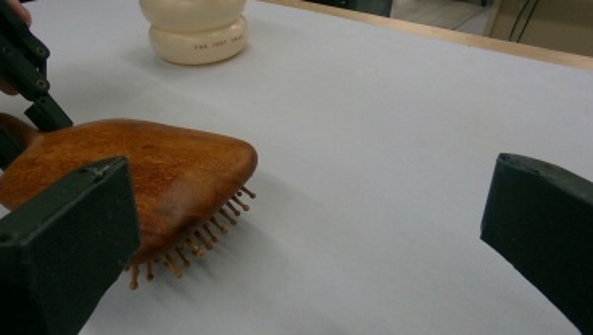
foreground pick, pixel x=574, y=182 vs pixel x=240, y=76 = pixel x=574, y=182
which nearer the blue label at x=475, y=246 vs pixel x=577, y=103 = Not in view.
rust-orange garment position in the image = Not in the image.
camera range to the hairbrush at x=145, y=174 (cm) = 14
